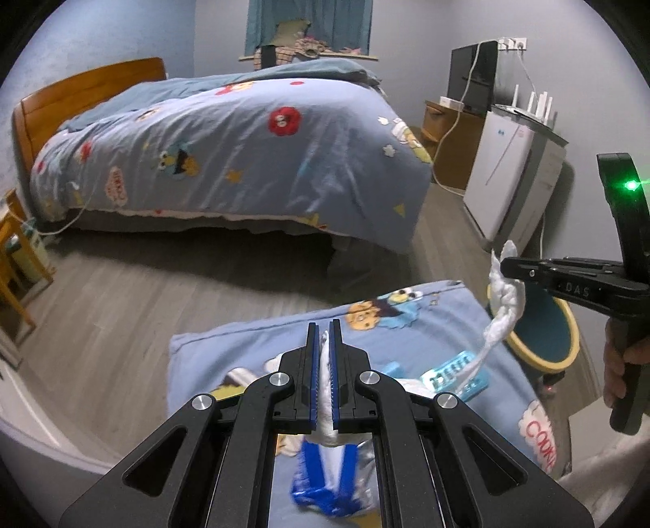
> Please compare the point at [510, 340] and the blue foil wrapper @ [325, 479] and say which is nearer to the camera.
blue foil wrapper @ [325, 479]
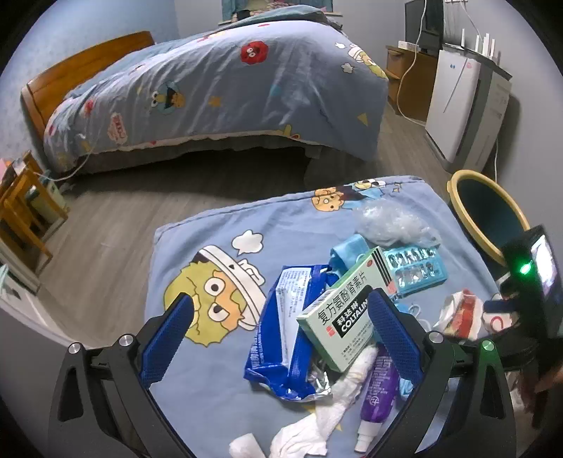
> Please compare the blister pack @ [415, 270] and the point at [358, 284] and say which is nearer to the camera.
point at [358, 284]
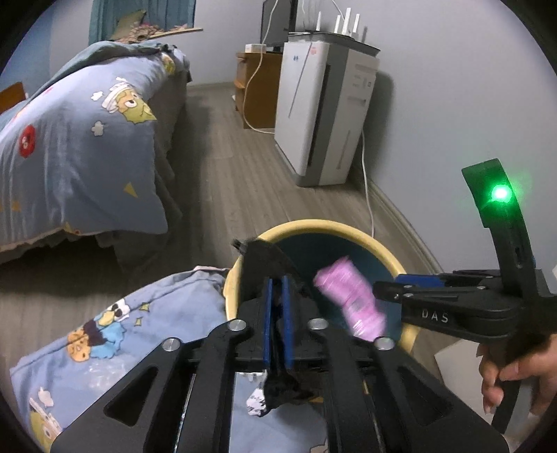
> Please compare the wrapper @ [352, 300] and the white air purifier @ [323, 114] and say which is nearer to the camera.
wrapper
